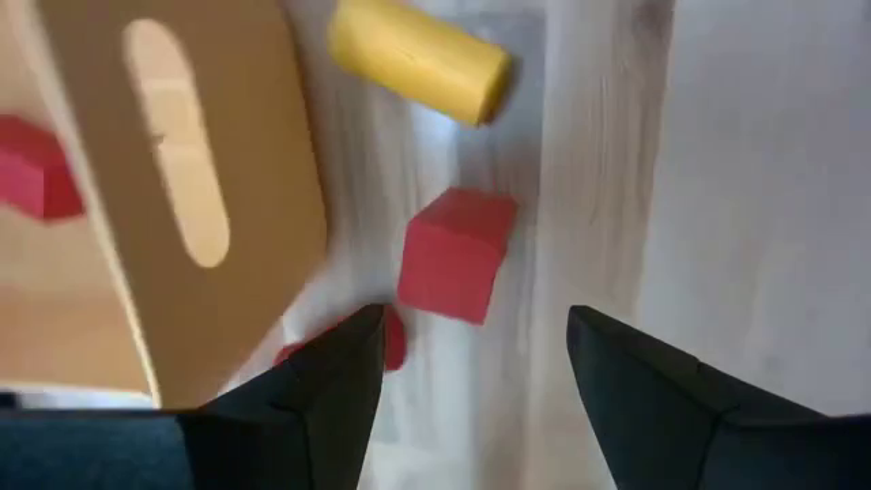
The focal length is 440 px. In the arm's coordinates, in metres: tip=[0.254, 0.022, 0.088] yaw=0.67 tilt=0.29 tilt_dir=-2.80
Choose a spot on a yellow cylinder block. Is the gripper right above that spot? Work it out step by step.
Yellow cylinder block: at (418, 61)
Spot straight below the gripper: (500, 282)
Gap right in the picture ~ -0.035 m
Gap up in the picture ~ 0.071 m
Picture right, in the arm's axes = (cos(yaw), sin(yaw)) = (cos(0.67), sin(0.67)) = (0.784, 0.621)
Picture up, in the arm's axes = (-sin(yaw), cos(yaw)) = (-0.621, 0.784)
Move = gap right * picture right + gap up * picture up = -0.035 * (0.784, 0.621) + 0.071 * (-0.621, 0.784) = (-0.072, 0.034) m
New position = tip + move = (0.254, 0.022) + (-0.072, 0.034) = (0.182, 0.056) m
Distance to move = sqrt((-0.072)**2 + 0.034**2) = 0.080 m
Lined up (within 0.02 m)? 0.080 >= 0.02, so no
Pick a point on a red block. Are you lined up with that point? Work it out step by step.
Red block: at (457, 252)
Spot straight below the gripper: (500, 282)
Gap right in the picture ~ -0.014 m
Gap up in the picture ~ 0.010 m
Picture right, in the arm's axes = (cos(yaw), sin(yaw)) = (cos(0.67), sin(0.67)) = (0.784, 0.621)
Picture up, in the arm's axes = (-sin(yaw), cos(yaw)) = (-0.621, 0.784)
Move = gap right * picture right + gap up * picture up = -0.014 * (0.784, 0.621) + 0.010 * (-0.621, 0.784) = (-0.017, -0.001) m
New position = tip + move = (0.254, 0.022) + (-0.017, -0.001) = (0.237, 0.021) m
Distance to move = sqrt((-0.017)**2 + (-0.001)**2) = 0.017 m
Lined up (within 0.02 m)? 0.017 < 0.02, so yes
